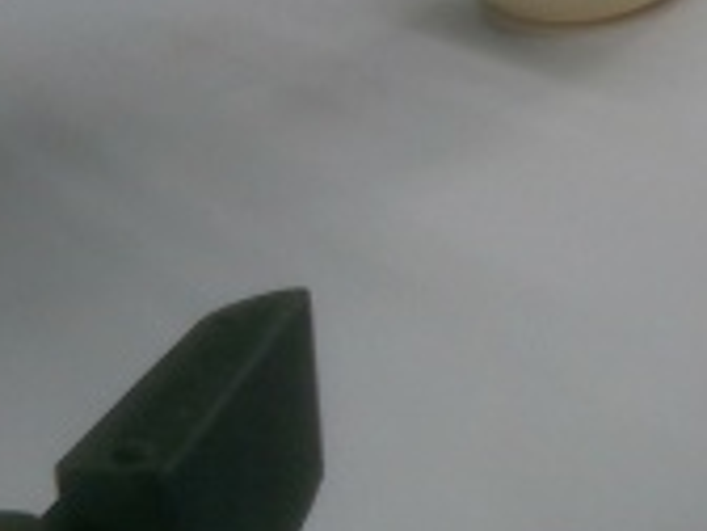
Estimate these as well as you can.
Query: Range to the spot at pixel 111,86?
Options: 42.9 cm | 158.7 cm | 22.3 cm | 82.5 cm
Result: 42.9 cm
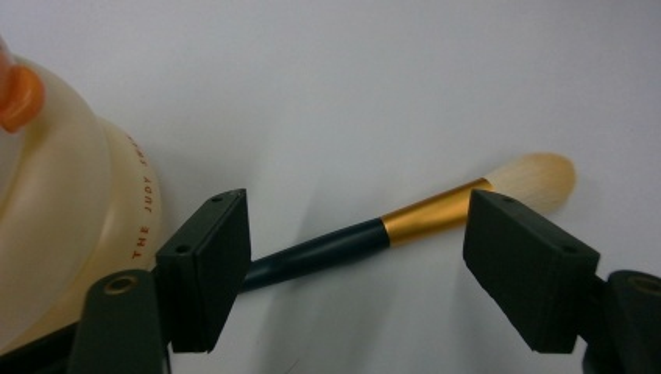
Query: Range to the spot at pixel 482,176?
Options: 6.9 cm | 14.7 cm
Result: 14.7 cm
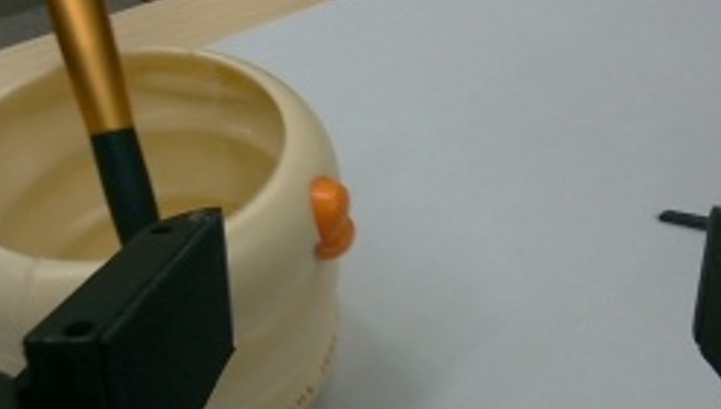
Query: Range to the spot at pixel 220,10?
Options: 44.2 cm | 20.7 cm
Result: 44.2 cm
